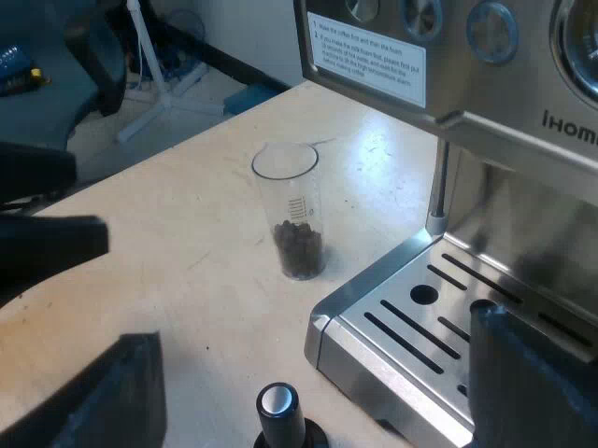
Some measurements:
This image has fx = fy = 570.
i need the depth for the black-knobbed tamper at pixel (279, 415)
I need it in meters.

0.322

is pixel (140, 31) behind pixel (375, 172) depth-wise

Yes

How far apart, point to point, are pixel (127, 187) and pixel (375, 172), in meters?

0.272

